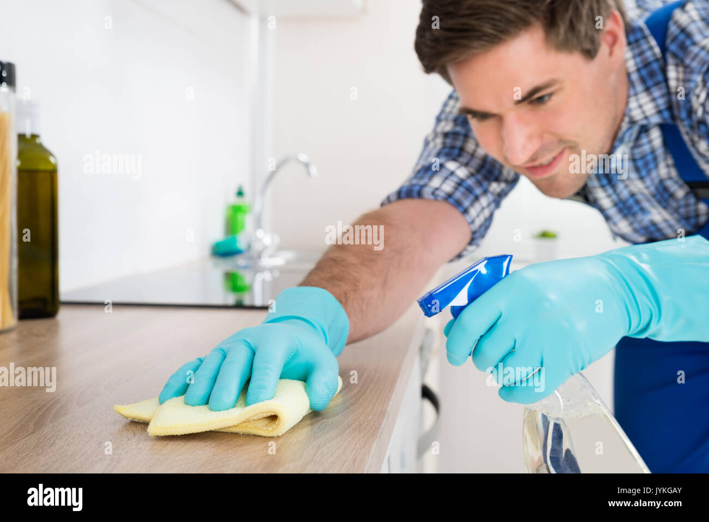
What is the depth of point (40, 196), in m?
1.008
